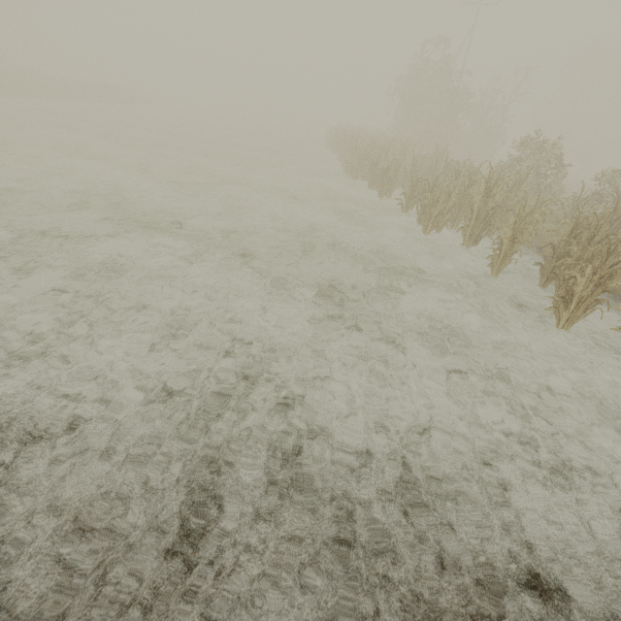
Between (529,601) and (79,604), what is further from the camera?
(529,601)

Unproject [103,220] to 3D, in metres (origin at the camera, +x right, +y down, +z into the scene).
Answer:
(-4.37, -1.89, 6.55)

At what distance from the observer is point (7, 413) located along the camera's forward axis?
2.62 m

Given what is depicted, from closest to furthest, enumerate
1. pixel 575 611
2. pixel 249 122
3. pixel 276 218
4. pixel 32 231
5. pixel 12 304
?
pixel 575 611, pixel 12 304, pixel 32 231, pixel 276 218, pixel 249 122

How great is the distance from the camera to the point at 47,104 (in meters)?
26.3

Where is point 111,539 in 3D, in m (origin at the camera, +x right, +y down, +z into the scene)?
(-1.28, 1.48, 2.00)

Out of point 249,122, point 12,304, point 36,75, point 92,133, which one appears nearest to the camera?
point 12,304

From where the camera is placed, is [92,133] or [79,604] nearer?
[79,604]

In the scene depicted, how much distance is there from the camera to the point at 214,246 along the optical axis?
244 inches

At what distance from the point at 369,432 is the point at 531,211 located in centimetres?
663

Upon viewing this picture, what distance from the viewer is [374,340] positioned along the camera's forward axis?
4.26m

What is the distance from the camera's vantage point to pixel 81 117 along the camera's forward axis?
23266 mm

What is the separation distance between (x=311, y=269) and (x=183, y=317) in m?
2.66

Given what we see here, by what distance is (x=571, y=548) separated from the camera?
2.35 meters

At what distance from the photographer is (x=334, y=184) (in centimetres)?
1383

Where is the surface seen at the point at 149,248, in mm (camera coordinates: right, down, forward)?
(-2956, -1134, 5715)

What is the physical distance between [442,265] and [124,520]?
6.98m

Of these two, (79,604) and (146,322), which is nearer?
(79,604)

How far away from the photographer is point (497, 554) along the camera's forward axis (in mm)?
2240

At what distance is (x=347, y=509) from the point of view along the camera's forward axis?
235 centimetres

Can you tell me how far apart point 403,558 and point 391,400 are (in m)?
1.45
